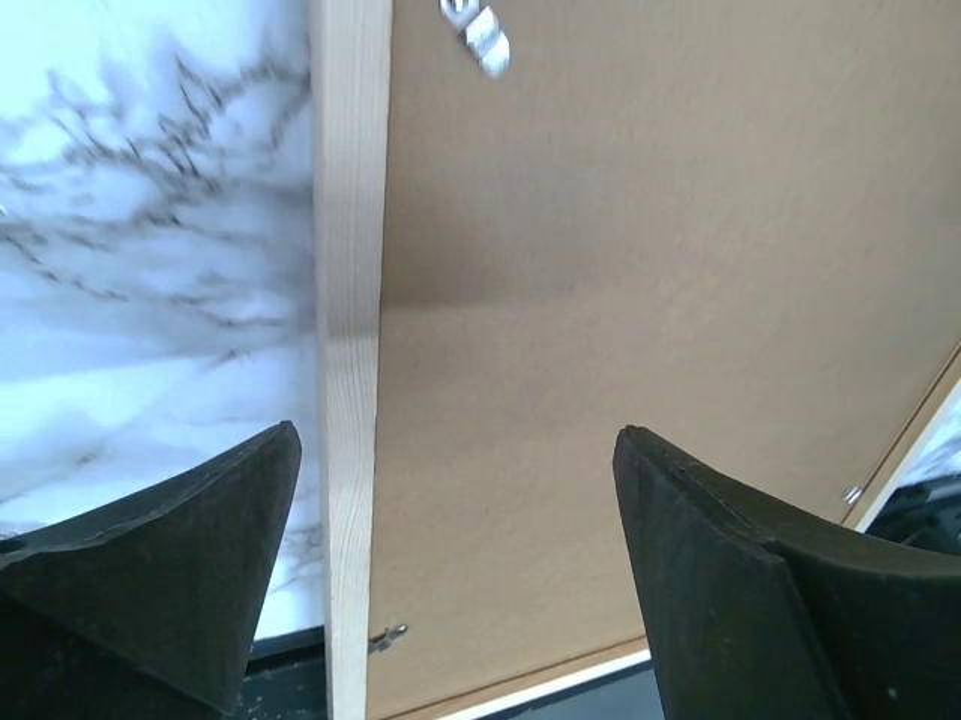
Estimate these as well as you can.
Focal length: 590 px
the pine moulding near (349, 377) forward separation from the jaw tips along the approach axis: 0.028 metres
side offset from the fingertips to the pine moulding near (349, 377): left: 0.034 metres
